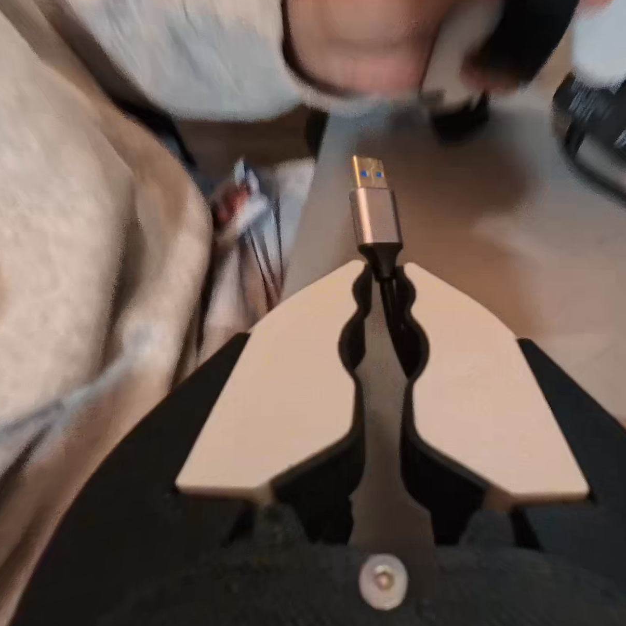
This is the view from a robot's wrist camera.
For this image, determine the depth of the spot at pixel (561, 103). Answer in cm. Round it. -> Roughly 15 cm.
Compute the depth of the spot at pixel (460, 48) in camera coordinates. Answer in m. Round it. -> Roughly 0.16 m.
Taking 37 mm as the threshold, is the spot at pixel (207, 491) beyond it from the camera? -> Yep.
